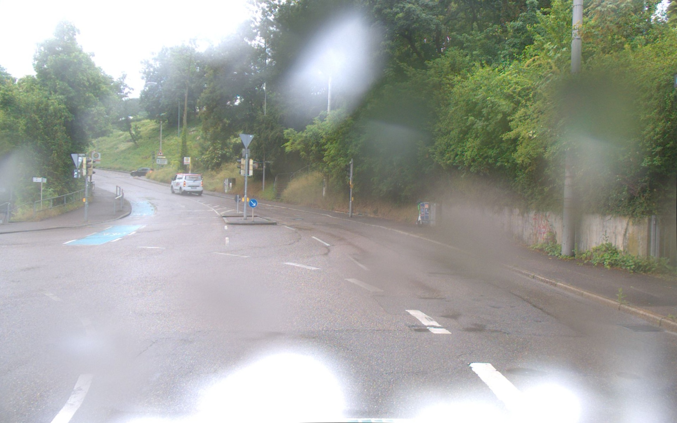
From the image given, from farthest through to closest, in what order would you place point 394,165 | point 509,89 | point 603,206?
point 394,165
point 509,89
point 603,206

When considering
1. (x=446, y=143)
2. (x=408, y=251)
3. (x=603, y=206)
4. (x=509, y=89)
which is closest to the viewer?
(x=603, y=206)

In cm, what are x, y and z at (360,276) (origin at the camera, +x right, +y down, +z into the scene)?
(34, 133, 1168)

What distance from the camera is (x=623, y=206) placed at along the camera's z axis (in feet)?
43.7

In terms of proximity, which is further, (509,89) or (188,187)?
(188,187)

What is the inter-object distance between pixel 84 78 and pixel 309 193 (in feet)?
56.7

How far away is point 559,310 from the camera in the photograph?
8816mm

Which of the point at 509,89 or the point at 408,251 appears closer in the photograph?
the point at 408,251

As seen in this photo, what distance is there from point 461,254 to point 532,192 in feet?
11.3

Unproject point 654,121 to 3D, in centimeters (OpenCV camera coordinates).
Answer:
(611, -162, 1121)

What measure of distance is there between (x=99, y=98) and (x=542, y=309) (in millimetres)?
36016

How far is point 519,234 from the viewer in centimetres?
1925

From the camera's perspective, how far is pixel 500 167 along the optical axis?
794 inches

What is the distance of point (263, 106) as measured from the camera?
55834 mm

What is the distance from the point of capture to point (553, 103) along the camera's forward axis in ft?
53.0

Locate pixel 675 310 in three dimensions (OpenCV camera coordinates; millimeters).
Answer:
(4764, 1406, 8184)

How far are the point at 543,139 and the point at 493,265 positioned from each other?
183 inches

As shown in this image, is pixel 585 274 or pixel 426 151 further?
pixel 426 151

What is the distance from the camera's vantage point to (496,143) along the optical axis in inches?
771

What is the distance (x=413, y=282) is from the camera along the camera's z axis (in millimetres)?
11127

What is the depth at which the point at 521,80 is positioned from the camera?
17.8 meters

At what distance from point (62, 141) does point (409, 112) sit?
2046 centimetres

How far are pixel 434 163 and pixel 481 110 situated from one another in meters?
4.83
